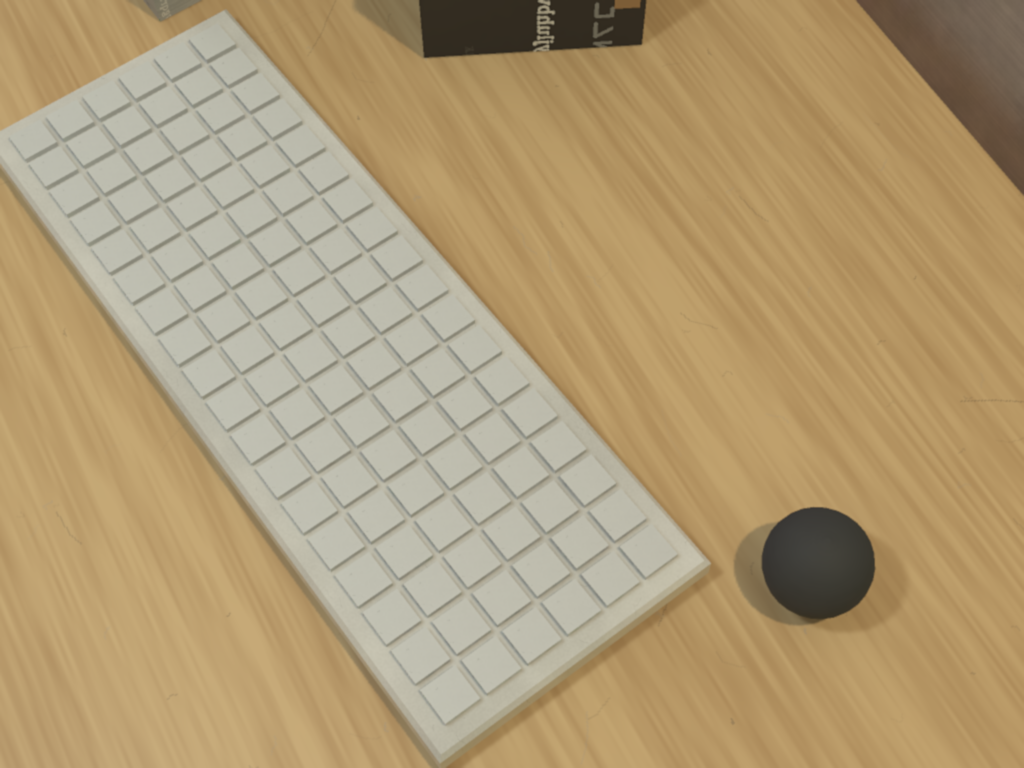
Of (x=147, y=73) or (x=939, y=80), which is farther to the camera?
(x=939, y=80)

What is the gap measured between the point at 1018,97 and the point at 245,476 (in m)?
0.806

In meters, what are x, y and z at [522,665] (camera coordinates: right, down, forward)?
(0.004, 0.106, 0.573)

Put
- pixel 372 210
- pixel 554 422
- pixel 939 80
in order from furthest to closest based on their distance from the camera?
pixel 939 80 → pixel 372 210 → pixel 554 422

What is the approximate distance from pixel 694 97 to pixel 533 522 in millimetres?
237

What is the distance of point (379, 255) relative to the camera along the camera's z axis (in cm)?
65.9

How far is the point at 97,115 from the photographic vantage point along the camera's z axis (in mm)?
697

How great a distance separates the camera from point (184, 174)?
68.0 centimetres

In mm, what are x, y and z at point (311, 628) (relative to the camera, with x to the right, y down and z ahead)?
(-78, 95, 595)

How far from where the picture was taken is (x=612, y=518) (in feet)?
1.963

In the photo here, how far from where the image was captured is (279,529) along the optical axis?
0.600 m

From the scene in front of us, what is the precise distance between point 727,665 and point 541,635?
0.243 feet

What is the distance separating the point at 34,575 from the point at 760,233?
1.123ft

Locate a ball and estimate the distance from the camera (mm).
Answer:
(818, 563), 563 mm

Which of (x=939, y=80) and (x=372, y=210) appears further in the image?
(x=939, y=80)

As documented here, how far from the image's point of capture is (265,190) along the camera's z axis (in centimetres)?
67.6

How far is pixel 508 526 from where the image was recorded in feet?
1.959

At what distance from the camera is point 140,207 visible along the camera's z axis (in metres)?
0.672
